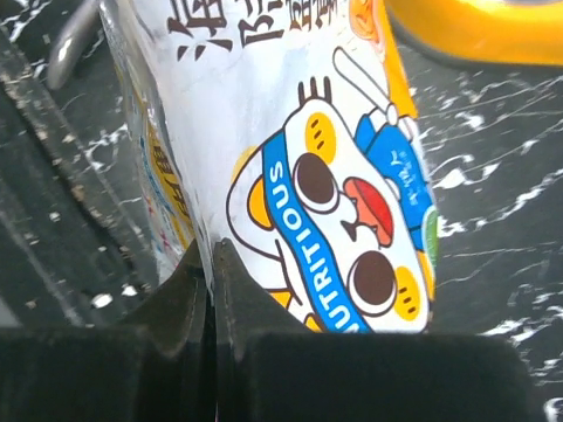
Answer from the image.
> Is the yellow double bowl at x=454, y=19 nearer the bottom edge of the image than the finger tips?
No.
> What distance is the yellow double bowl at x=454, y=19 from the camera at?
317 mm or so.
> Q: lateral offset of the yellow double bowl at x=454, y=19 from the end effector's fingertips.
It's 167 mm to the right.
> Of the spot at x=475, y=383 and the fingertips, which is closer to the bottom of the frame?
The spot at x=475, y=383 is nearer the bottom of the frame than the fingertips.
